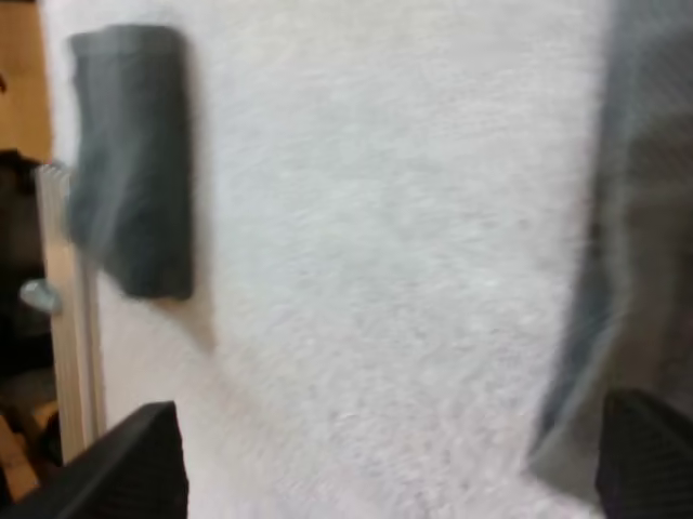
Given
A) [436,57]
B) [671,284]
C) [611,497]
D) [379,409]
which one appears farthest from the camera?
[379,409]

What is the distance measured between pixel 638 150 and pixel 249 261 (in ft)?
0.695

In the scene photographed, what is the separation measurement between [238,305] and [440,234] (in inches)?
6.29

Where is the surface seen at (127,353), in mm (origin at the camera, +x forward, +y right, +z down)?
(505, -173, 64)

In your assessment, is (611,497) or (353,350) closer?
(611,497)

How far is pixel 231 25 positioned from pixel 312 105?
0.237 ft

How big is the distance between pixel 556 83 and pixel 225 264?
0.221 meters

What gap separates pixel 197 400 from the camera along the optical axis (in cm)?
41.5

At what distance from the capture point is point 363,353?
27.2cm

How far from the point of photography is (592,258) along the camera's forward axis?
182 mm

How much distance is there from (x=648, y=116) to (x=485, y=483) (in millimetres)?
133

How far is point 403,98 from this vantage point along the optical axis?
228mm

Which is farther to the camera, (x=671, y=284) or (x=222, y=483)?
(x=222, y=483)

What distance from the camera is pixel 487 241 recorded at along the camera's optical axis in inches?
8.27

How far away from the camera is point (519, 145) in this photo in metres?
0.194

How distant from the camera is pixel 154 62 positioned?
358mm

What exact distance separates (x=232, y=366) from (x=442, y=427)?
0.536ft

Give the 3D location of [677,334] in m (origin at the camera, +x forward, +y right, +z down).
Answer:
(0.168, 0.081, 0.016)

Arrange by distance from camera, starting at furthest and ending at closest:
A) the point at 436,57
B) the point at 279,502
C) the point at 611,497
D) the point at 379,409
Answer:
the point at 279,502
the point at 379,409
the point at 436,57
the point at 611,497

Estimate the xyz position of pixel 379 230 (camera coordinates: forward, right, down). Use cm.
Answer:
(25.1, 1.0, -1.5)

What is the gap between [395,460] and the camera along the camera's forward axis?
26.7cm

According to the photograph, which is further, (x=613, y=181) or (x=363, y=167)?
(x=363, y=167)

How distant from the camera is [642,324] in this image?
0.563ft
